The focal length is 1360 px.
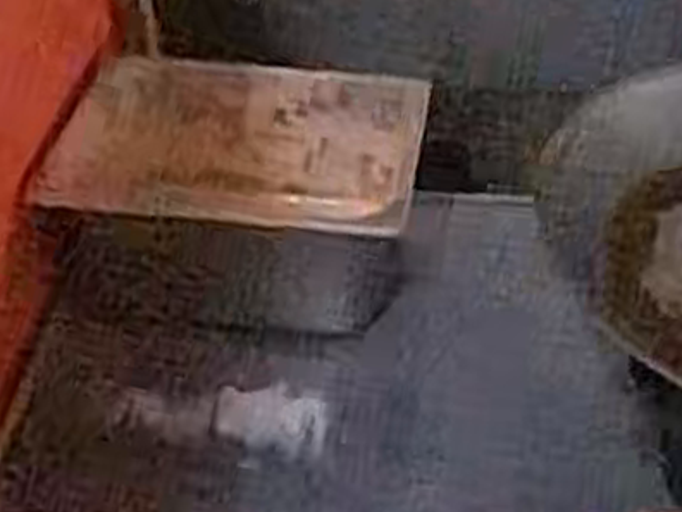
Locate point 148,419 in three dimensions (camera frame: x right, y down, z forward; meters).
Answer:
(-0.155, 0.132, 1.131)

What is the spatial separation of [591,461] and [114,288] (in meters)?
0.422

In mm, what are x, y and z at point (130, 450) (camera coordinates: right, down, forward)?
(-169, 156, 1128)

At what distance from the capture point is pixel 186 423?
1.135m

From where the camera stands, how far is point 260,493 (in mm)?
1140

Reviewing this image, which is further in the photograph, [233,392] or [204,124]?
[204,124]

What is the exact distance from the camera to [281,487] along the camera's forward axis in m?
1.144

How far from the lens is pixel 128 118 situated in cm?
132.2

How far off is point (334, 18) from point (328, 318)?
0.866ft

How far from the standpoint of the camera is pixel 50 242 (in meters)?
1.125

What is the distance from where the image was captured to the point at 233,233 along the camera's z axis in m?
1.175

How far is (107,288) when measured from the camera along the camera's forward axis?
1137 mm

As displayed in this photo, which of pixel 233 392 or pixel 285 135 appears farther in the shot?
pixel 285 135

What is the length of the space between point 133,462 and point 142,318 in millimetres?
117

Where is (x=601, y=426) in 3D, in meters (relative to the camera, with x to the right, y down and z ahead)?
(0.220, 0.144, 1.146)

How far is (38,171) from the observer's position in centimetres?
130.5

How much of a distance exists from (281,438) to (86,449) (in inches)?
6.13

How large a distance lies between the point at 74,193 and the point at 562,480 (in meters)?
0.552

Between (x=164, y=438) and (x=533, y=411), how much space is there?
0.305 m

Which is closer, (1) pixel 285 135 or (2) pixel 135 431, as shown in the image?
(2) pixel 135 431

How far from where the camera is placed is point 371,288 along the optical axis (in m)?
1.199
